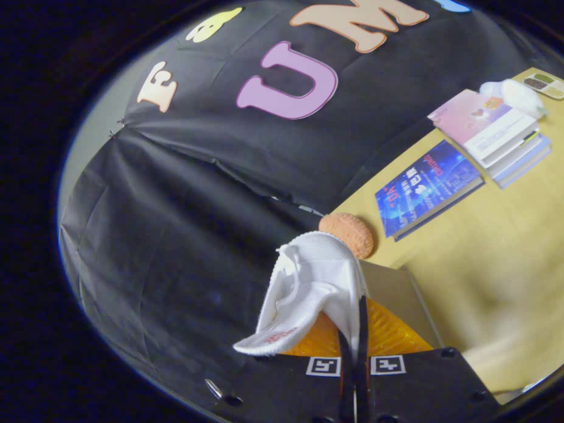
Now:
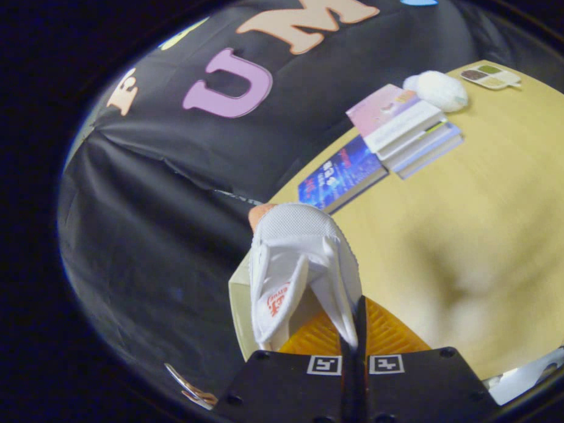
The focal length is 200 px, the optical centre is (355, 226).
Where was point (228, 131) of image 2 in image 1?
[290, 133]
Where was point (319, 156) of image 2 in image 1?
[393, 163]
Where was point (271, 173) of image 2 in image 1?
[336, 180]
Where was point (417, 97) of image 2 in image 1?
[505, 105]
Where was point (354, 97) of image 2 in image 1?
[425, 102]
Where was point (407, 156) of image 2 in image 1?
[507, 164]
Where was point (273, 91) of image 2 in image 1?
[339, 92]
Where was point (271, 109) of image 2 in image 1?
[337, 111]
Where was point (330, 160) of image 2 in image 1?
[413, 167]
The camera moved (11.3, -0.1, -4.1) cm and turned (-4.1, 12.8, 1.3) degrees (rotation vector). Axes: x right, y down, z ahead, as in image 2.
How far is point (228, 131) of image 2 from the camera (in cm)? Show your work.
Match in image 1: (290, 133)
Lens distortion: too large to triangulate
Depth ≈ 57.3 cm
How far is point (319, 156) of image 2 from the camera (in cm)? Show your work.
Match in image 1: (393, 163)
Lens distortion: too large to triangulate
Depth ≈ 65.7 cm
